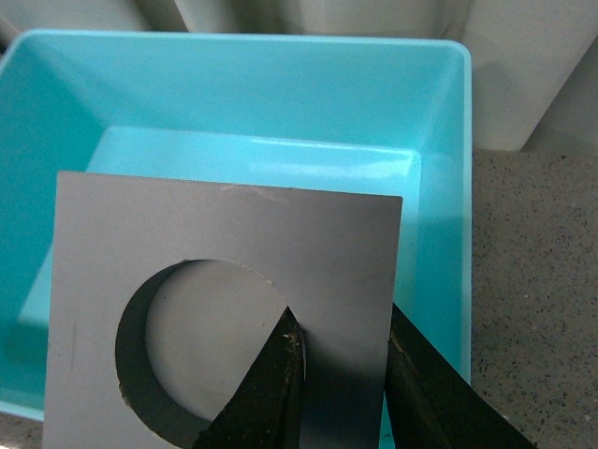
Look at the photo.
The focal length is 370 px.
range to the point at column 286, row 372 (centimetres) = 7
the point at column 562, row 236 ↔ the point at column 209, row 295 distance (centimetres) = 27
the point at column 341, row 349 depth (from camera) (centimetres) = 8
